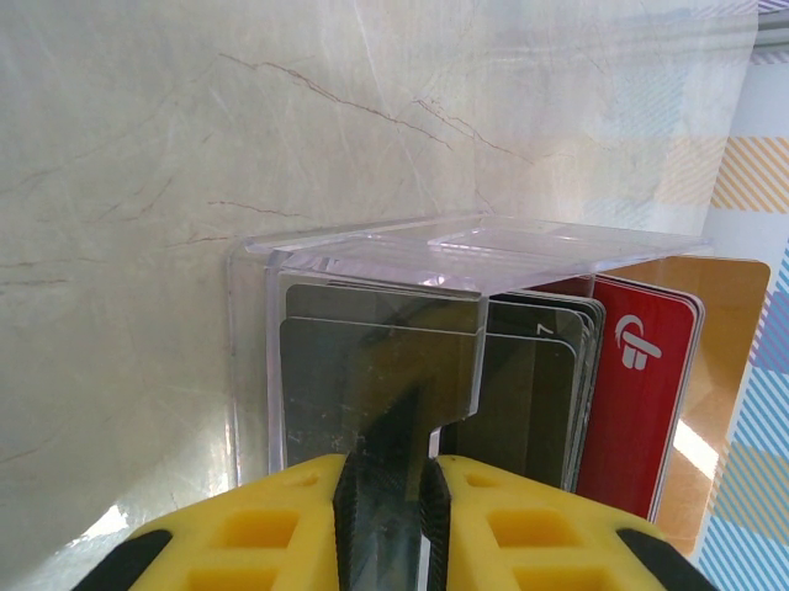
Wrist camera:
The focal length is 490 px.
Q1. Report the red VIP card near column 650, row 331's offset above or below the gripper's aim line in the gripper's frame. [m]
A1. 0.022 m up

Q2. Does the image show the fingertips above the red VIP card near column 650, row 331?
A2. no

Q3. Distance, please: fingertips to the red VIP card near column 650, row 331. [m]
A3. 0.061 m

